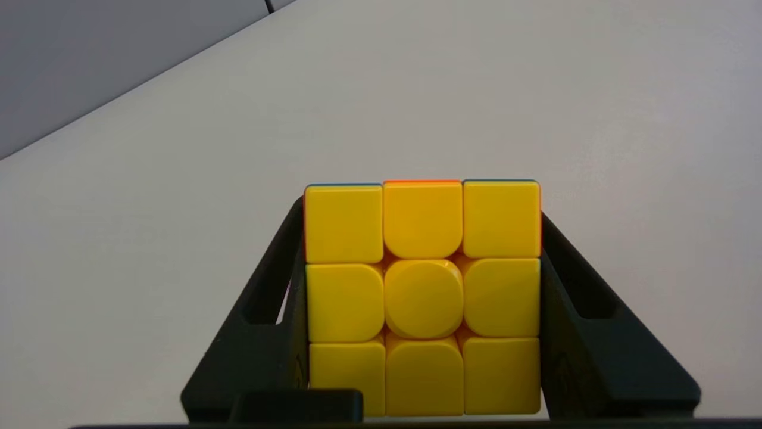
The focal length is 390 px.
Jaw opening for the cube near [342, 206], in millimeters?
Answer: 20 millimeters.
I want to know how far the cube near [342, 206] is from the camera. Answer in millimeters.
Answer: 98 millimeters.
